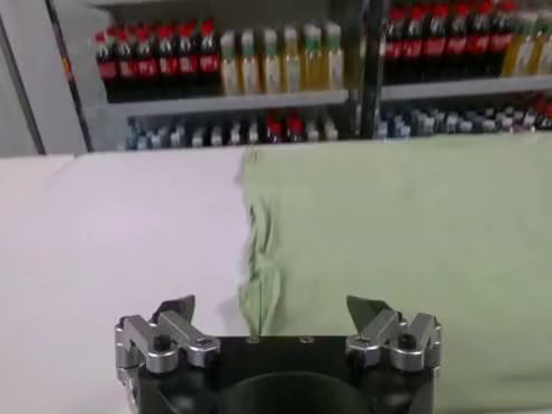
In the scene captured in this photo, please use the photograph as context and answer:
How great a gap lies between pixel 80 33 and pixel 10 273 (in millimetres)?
1539

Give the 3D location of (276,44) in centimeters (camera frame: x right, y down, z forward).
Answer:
(-0.3, -54.8, 126.1)

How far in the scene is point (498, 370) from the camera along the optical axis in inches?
10.47

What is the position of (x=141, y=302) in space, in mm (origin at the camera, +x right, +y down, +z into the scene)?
(-124, 87, 330)

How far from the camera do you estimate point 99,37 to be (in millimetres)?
1234

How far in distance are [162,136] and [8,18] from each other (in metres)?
1.120

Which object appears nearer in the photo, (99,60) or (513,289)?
(513,289)

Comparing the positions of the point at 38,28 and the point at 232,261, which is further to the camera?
the point at 38,28

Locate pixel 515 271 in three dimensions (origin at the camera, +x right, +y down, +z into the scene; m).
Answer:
(0.221, 0.060, 0.357)

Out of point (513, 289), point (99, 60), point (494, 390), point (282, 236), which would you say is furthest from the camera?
point (99, 60)

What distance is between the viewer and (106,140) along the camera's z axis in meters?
1.536

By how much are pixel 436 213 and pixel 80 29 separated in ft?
5.551

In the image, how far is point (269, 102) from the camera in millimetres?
1293

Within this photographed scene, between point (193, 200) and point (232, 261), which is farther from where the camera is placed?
point (193, 200)

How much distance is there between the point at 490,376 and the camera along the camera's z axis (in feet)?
0.859

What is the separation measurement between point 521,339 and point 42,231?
1.633 feet

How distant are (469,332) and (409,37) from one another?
1.199 meters

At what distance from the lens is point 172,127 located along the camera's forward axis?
57.62 inches

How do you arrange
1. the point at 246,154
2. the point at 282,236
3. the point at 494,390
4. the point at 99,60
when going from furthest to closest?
the point at 99,60
the point at 246,154
the point at 282,236
the point at 494,390

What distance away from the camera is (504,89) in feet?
4.337

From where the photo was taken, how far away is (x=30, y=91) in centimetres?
185.8

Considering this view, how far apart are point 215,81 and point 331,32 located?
424mm

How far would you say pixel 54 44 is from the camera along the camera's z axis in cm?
175.0
